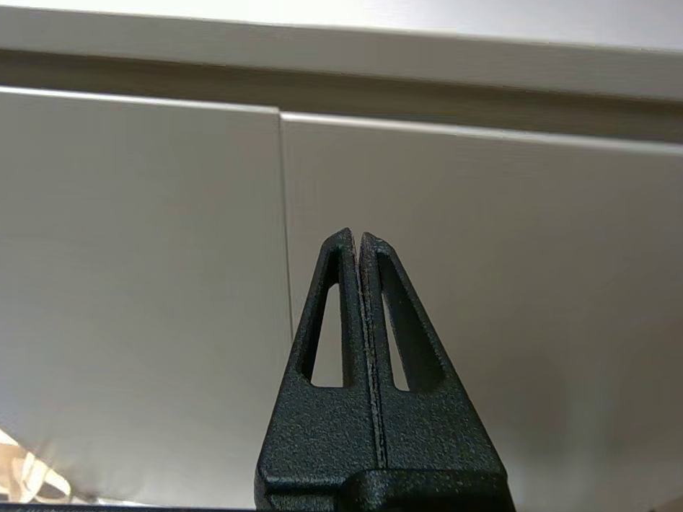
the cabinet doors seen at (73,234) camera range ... 35.0 cm
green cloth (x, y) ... no green cloth visible
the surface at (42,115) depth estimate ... 27.6 cm
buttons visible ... nope
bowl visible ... nope
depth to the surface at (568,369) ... 41.9 cm
